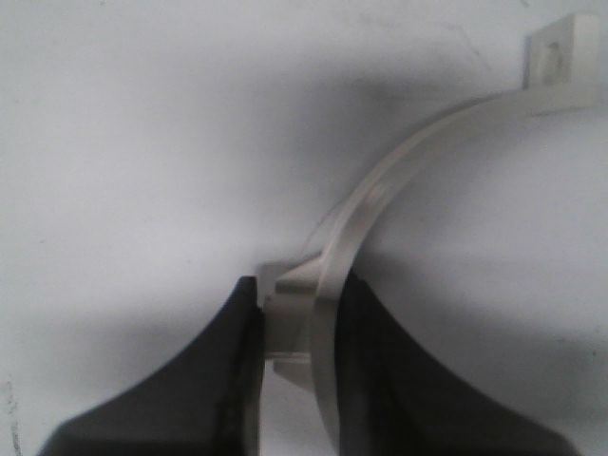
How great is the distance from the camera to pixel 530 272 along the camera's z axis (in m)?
0.130

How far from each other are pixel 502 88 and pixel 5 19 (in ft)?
0.436

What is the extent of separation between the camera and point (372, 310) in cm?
10.5

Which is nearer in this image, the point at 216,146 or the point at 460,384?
the point at 460,384

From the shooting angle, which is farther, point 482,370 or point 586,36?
point 482,370

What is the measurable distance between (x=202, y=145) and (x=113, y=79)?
0.096 feet

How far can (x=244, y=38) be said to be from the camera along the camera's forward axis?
124 millimetres

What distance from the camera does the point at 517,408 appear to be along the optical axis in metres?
0.135

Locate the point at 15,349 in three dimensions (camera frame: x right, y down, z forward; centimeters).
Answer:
(-8.3, 4.1, 13.4)

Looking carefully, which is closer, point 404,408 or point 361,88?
point 404,408

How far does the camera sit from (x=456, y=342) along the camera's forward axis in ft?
0.435

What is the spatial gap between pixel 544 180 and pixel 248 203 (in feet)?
0.265

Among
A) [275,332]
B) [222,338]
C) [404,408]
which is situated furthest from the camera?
[275,332]

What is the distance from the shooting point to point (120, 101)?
0.126 meters

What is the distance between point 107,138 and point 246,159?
0.125 ft

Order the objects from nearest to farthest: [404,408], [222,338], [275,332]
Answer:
[404,408] < [222,338] < [275,332]

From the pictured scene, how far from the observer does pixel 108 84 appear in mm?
126

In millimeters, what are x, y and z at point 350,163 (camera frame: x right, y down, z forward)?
(12, -12, 127)

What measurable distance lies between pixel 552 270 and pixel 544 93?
5.0cm

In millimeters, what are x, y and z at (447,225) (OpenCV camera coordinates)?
(39, 5, 129)

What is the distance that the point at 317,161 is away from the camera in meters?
0.127

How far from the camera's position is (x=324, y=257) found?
0.123 metres

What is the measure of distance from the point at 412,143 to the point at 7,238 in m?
0.114
